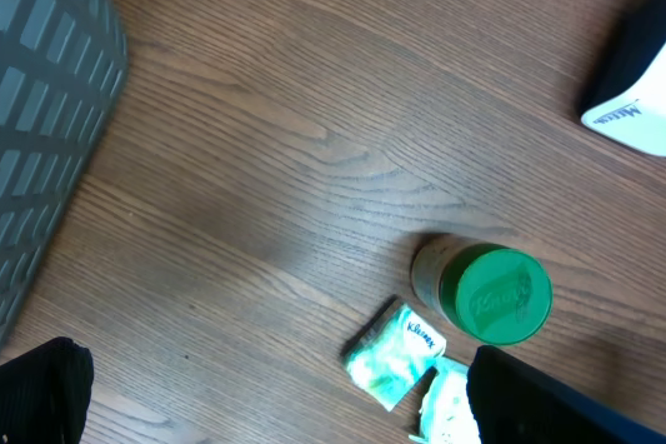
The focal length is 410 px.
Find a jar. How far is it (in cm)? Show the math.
Position in the image: (480, 282)
Opposite edges: (461, 327), (501, 247)
Size in pixels = √((501 - 461)² + (327 - 247)²) = 89 px
True size ≈ 5.9 cm
Distance from the camera = focal length · true size / size in pixels = 410 · 5.9 / 89 = 27.2 cm
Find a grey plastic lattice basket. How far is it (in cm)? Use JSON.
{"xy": [0, 64], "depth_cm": 16.1}
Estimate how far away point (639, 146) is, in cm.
32.8
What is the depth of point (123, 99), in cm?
33.3
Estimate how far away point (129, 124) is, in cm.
33.4
